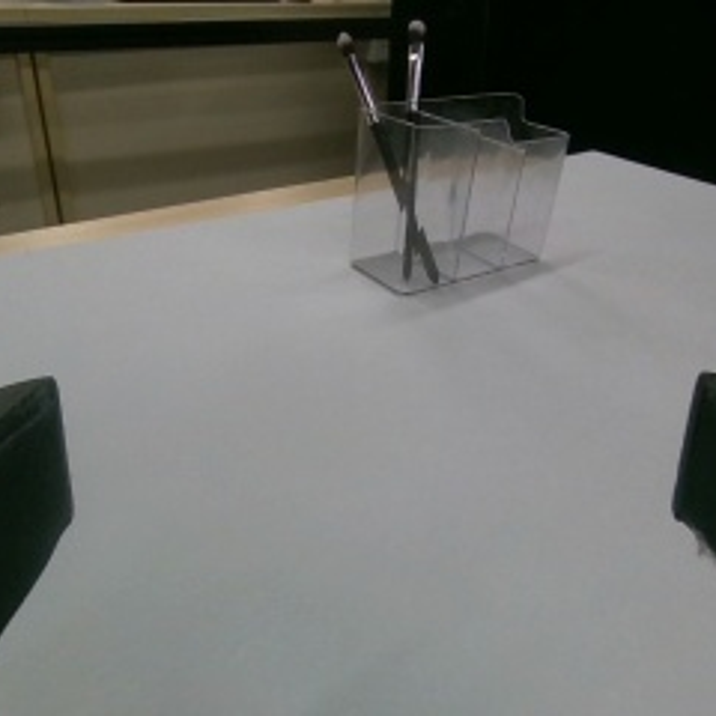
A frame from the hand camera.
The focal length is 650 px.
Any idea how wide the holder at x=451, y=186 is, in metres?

0.129 m

